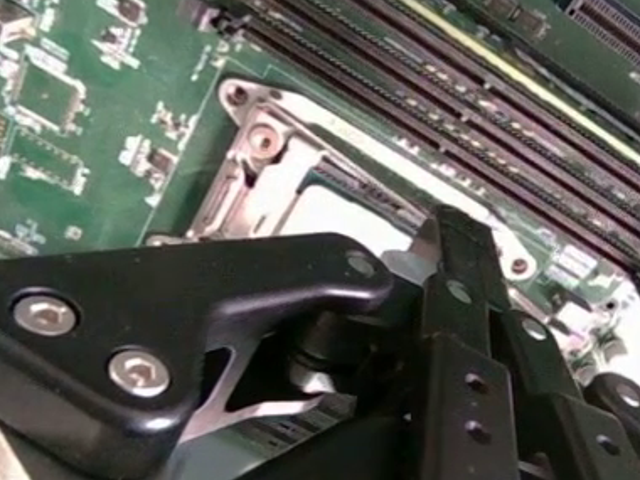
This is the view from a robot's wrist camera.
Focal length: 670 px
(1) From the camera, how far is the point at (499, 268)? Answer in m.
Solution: 0.141
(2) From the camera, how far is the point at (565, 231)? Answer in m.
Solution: 0.182
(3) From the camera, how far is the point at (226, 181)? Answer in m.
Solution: 0.191
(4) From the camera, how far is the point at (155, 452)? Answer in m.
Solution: 0.073
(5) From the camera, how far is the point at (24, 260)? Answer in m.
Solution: 0.085
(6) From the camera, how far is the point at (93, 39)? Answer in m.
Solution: 0.186
